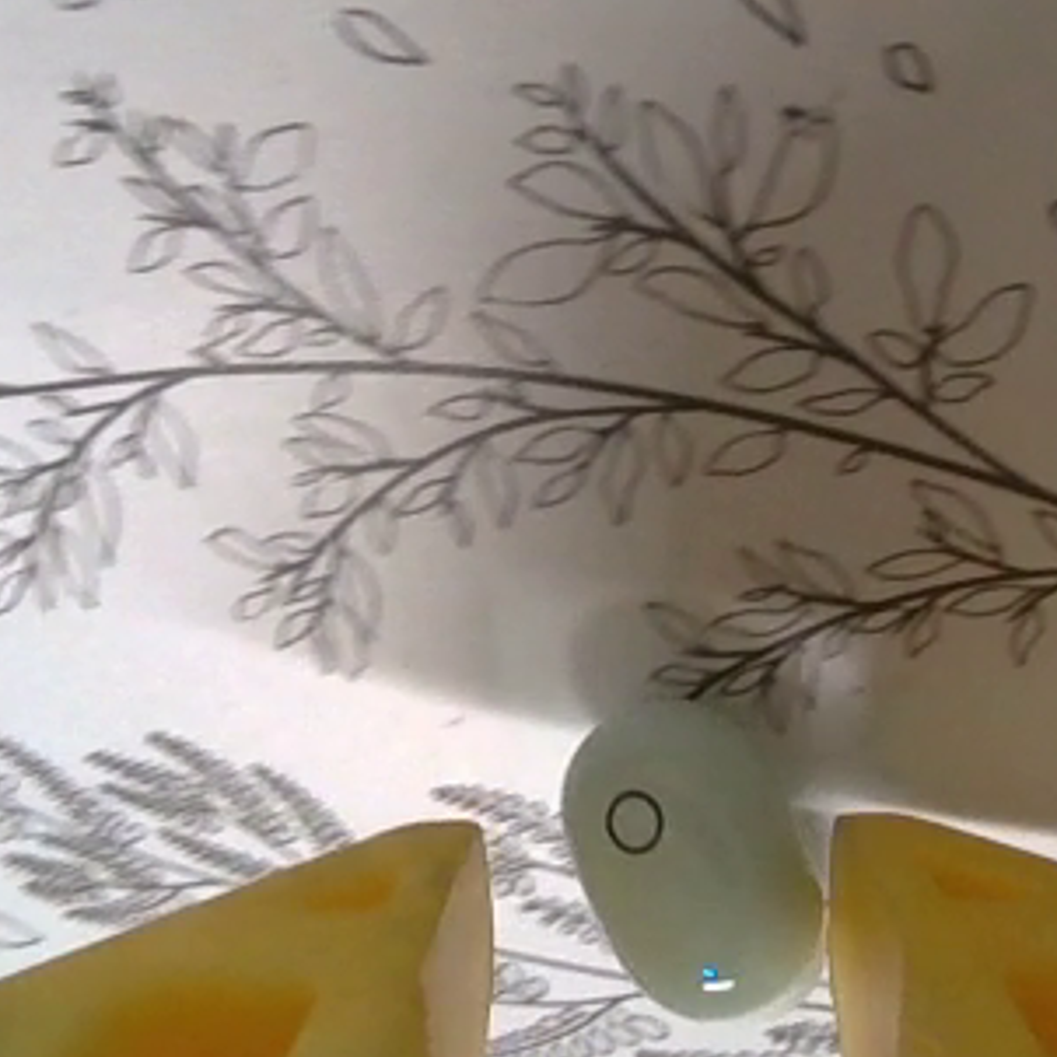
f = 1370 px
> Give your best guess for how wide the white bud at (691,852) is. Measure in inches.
approx. 0.7 inches
